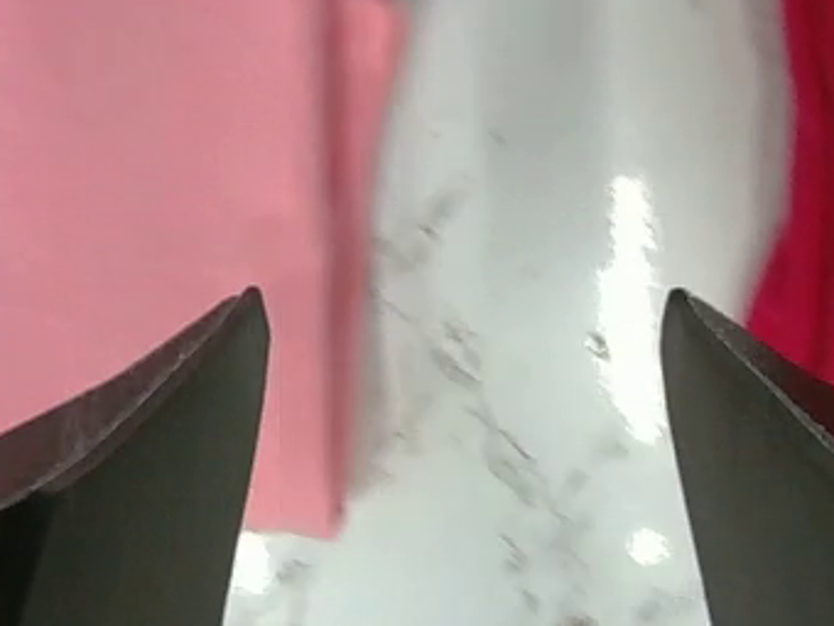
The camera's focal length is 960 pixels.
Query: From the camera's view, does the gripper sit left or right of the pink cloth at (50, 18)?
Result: right
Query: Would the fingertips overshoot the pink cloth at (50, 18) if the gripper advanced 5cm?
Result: no
